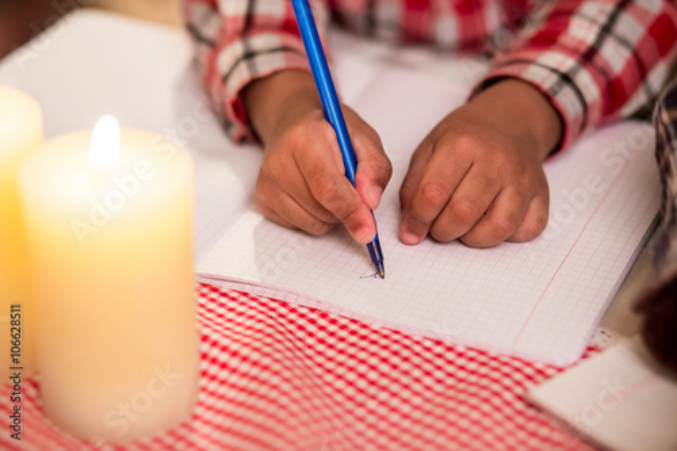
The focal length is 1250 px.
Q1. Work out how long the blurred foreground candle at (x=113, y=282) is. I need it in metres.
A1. 0.121 metres

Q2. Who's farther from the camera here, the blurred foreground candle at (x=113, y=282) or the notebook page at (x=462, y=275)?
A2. the notebook page

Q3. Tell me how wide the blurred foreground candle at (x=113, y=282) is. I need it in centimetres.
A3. 5.9 centimetres

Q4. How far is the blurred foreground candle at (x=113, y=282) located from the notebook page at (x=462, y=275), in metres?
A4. 0.188 metres

